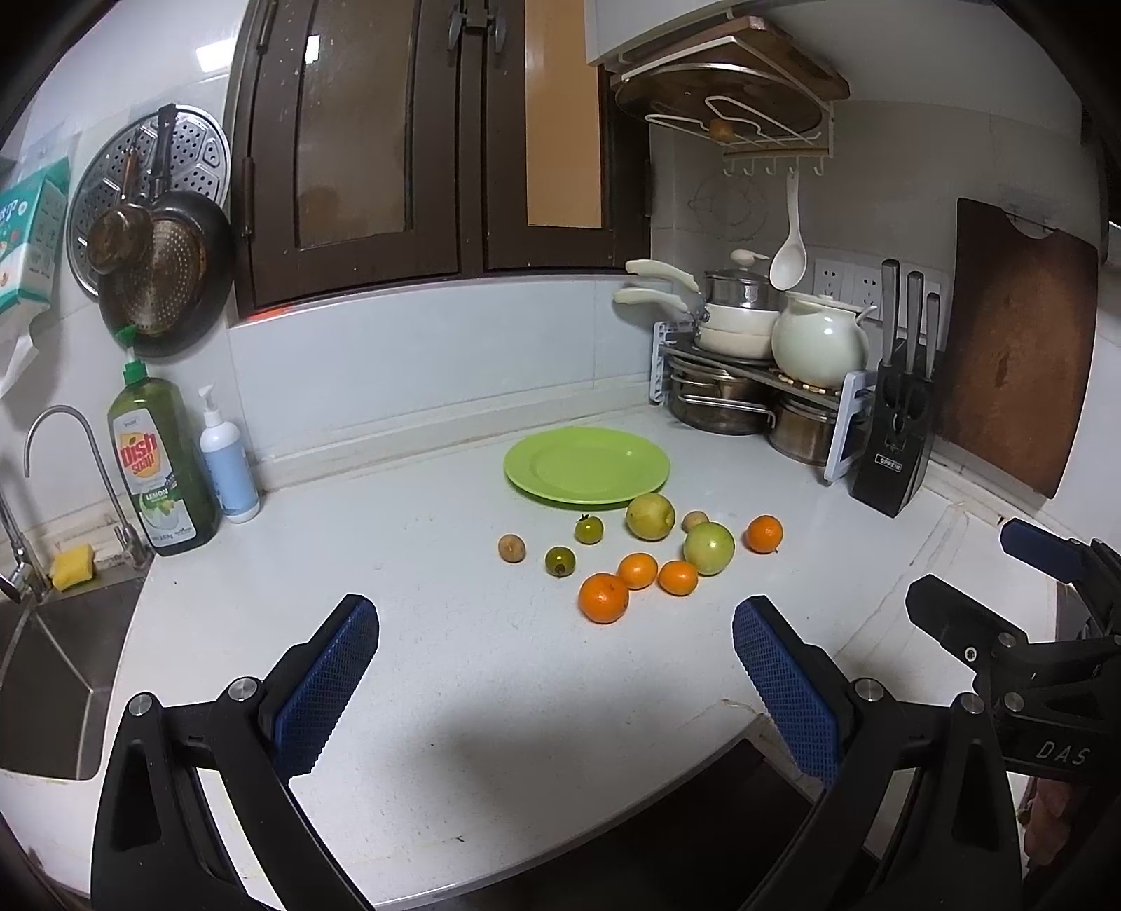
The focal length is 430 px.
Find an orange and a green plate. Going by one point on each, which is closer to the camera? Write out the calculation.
Orange: at (604, 596), depth ≈ 33.6 cm
Green plate: at (578, 466), depth ≈ 59.9 cm
Depths: 33.6 < 59.9
Closer to the camera: orange
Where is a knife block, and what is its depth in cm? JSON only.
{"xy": [901, 438], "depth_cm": 43.3}
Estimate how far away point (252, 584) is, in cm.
37.1
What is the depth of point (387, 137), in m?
0.49
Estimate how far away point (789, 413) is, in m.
0.61
